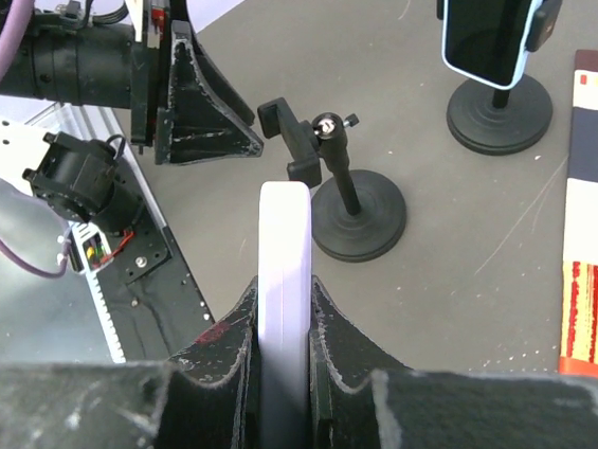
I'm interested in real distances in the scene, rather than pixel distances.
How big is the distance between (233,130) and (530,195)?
0.323 meters

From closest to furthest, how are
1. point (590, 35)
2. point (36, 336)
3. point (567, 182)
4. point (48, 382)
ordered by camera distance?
1. point (48, 382)
2. point (567, 182)
3. point (590, 35)
4. point (36, 336)

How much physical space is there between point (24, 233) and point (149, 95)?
1.583ft

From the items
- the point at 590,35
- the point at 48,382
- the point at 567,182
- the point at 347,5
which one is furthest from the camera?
the point at 347,5

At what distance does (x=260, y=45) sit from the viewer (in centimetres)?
64.4

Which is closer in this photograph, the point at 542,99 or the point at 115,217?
the point at 542,99

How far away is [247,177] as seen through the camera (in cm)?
54.9

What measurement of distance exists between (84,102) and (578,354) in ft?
1.463

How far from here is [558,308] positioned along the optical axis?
15.29 inches

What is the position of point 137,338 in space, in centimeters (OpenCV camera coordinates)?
(-19.3, 13.6, 49.1)

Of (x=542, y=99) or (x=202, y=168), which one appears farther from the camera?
(x=202, y=168)

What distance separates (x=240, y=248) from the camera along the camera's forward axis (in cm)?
50.9

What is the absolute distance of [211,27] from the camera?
69.5cm

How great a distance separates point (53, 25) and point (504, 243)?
0.426 metres

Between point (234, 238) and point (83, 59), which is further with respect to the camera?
point (234, 238)

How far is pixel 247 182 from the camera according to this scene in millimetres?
545

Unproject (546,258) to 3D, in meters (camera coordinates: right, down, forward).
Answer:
(0.246, 0.034, 0.409)

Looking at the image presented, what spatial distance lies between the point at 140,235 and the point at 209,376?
0.520 meters

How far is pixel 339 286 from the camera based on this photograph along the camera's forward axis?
0.456 meters

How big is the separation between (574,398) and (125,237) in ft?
1.879

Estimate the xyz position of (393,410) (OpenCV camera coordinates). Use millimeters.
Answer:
(8, 16, 35)

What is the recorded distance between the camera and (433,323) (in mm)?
414

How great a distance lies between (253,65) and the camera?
0.630 m
